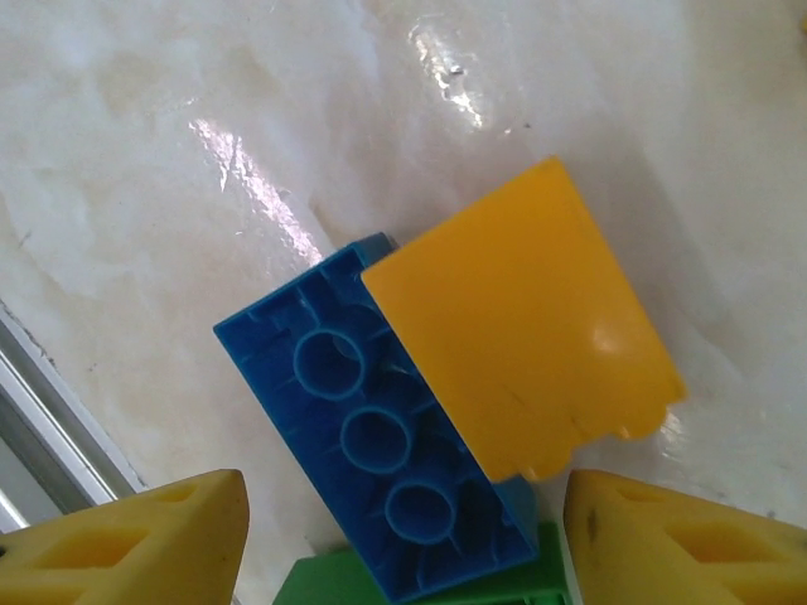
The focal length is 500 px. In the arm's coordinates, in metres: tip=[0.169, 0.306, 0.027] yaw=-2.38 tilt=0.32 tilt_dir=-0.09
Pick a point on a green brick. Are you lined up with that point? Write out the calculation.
Green brick: at (330, 581)
Spot straight below the gripper: (407, 495)
Error right in the picture ≈ -0.019 m
Error up in the picture ≈ -0.030 m
Picture right, in the arm's axes = (cos(yaw), sin(yaw)) = (cos(-2.38), sin(-2.38)) = (-0.724, -0.690)
Picture up, in the arm's axes = (-sin(yaw), cos(yaw)) = (0.690, -0.724)
Move = error right × picture right + error up × picture up = -0.019 × (-0.724, -0.690) + (-0.030) × (0.690, -0.724) = (-0.007, 0.035) m
Target = tip + move = (0.169, 0.306) + (-0.007, 0.035) = (0.162, 0.341) m
Distance to move = √((-0.007)² + 0.035²) = 0.036 m
Lined up (within 0.02 m)? 0.036 ≥ 0.02, so no
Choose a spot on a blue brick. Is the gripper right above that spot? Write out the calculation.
Blue brick: at (366, 441)
Spot straight below the gripper: (407, 495)
Error right in the picture ≈ -0.007 m
Error up in the picture ≈ 0.011 m
Picture right, in the arm's axes = (cos(yaw), sin(yaw)) = (cos(-2.38), sin(-2.38)) = (-0.724, -0.690)
Picture up, in the arm's axes = (-sin(yaw), cos(yaw)) = (0.690, -0.724)
Move = error right × picture right + error up × picture up = -0.007 × (-0.724, -0.690) + 0.011 × (0.690, -0.724) = (0.013, -0.003) m
Target = tip + move = (0.169, 0.306) + (0.013, -0.003) = (0.182, 0.303) m
Distance to move = √(0.013² + (-0.003)²) = 0.013 m
Lined up (within 0.02 m)? 0.013 < 0.02, so yes
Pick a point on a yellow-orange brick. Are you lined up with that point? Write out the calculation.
Yellow-orange brick: at (517, 328)
Spot straight below the gripper: (407, 495)
Error right in the picture ≈ 0.019 m
Error up in the picture ≈ 0.036 m
Picture right, in the arm's axes = (cos(yaw), sin(yaw)) = (cos(-2.38), sin(-2.38)) = (-0.724, -0.690)
Picture up, in the arm's axes = (-sin(yaw), cos(yaw)) = (0.690, -0.724)
Move = error right × picture right + error up × picture up = 0.019 × (-0.724, -0.690) + 0.036 × (0.690, -0.724) = (0.011, -0.039) m
Target = tip + move = (0.169, 0.306) + (0.011, -0.039) = (0.180, 0.267) m
Distance to move = √(0.011² + (-0.039)²) = 0.041 m
Lined up (within 0.02 m)? 0.041 ≥ 0.02, so no
